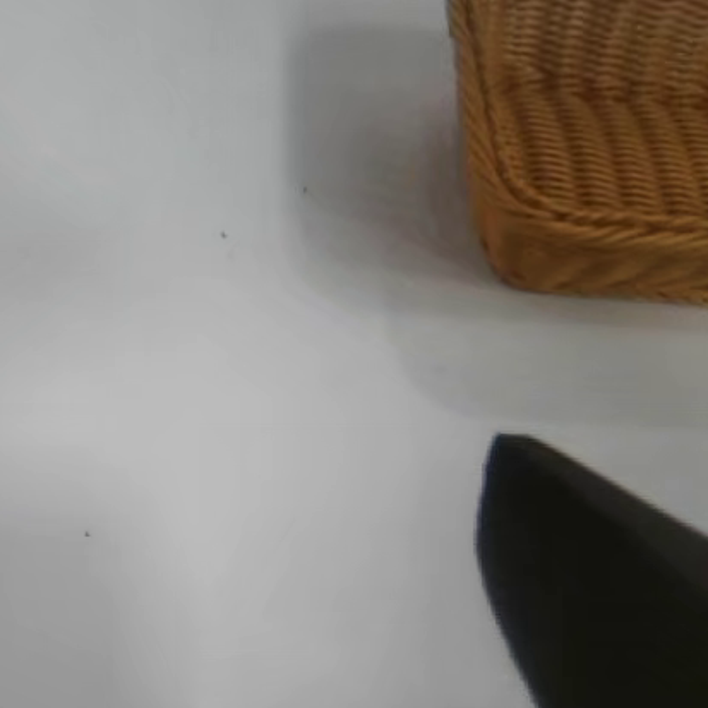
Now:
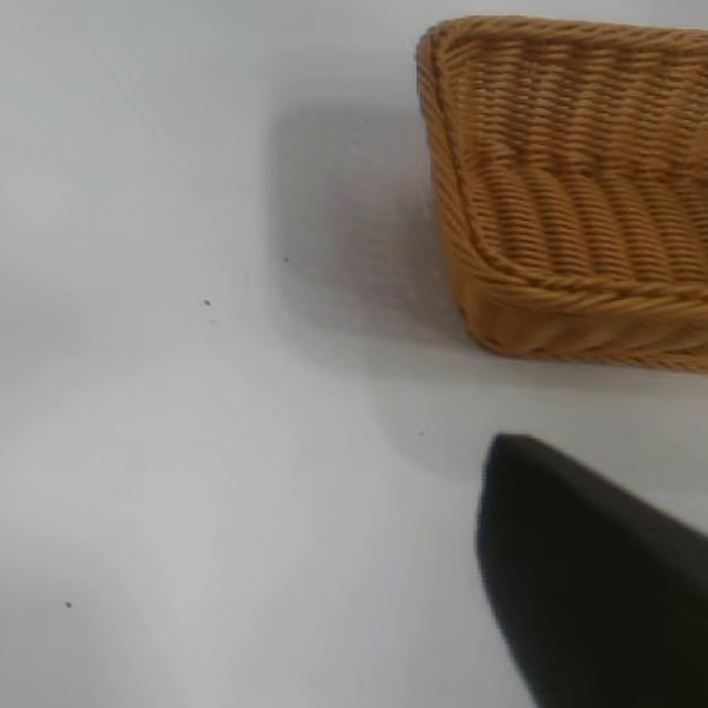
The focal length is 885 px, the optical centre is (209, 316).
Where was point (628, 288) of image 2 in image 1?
[658, 223]
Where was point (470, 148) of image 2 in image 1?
[499, 72]
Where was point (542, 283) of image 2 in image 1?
[569, 217]
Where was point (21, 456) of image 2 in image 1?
[34, 388]
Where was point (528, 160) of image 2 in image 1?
[558, 85]
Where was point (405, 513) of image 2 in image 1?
[420, 448]
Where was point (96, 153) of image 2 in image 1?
[109, 75]
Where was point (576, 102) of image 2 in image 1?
[612, 22]
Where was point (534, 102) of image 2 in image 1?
[567, 22]
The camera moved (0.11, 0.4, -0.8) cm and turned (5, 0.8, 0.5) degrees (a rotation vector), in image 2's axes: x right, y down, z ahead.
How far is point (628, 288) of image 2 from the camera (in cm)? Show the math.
Same point in image 1: (658, 223)
Lens distortion: small
Corrected for the turn = (658, 223) rotated by (-5, -0.8, -0.5) degrees = (640, 297)
Disparity in x = 640 - 628 = 12 px
Pixels from centre = 640 - 209 = 431 px
Depth = (focal length * move right - pixels from centre * move ahead) / disparity = (885 * 0.11 - 431 * (-0.8)) / 12 = (97.35 - (-344.8)) / 12 = 442.15 / 12 = 36.8 cm
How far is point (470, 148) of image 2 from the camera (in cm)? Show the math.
Same point in image 1: (499, 72)
Lens distortion: small
Corrected for the turn = (499, 72) rotated by (-5, -0.8, -0.5) degrees = (478, 152)
Disparity in x = 478 - 470 = 8 px, too small to triangulate
Estimated depth: about 50.5 cm
